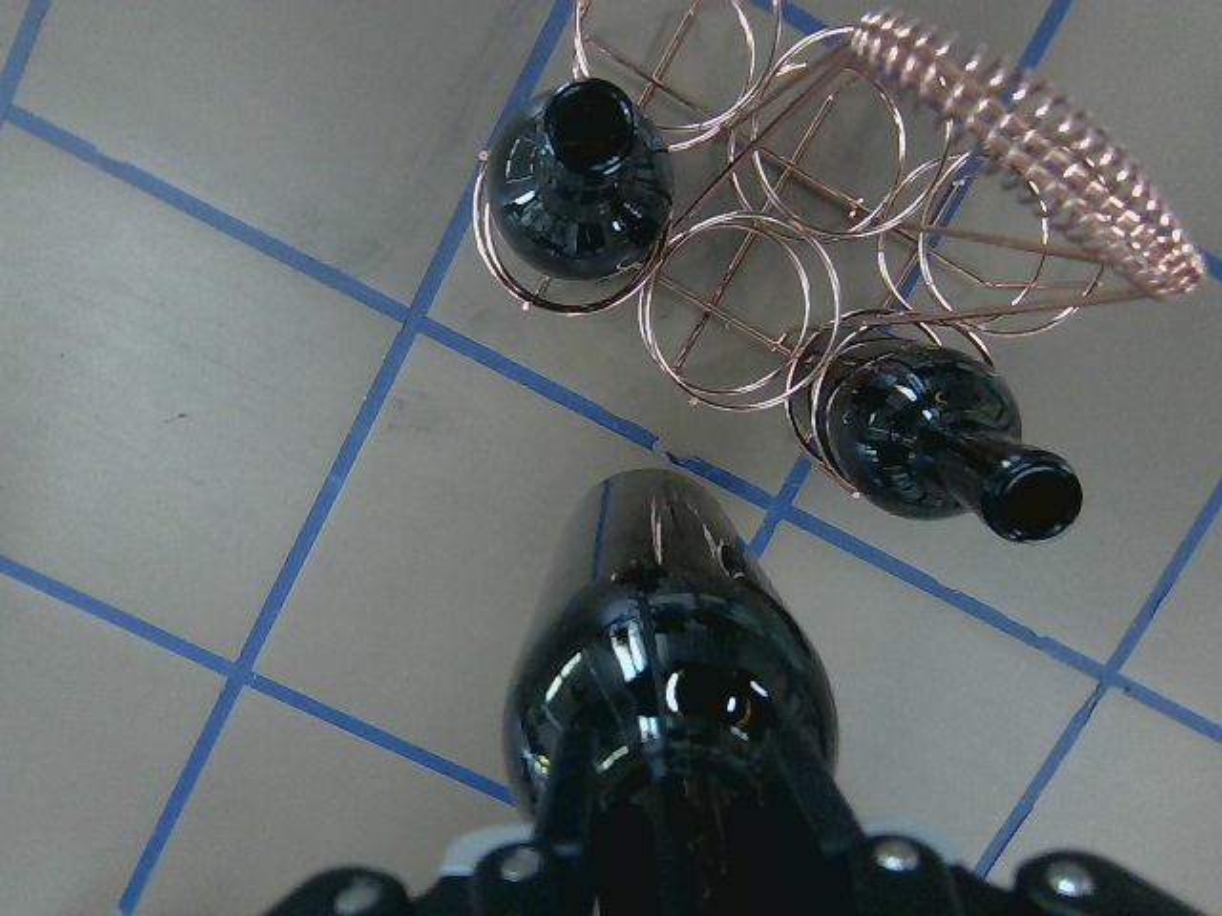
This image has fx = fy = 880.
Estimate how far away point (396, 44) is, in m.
0.468
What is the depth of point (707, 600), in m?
0.198
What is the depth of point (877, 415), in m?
0.345
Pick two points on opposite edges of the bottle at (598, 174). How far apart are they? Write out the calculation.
Physical span ≈ 6.9 cm
Opposite edges: (497, 225), (661, 143)
Span in the image = √((661 − 497)² + (225 − 143)²) = 183 px
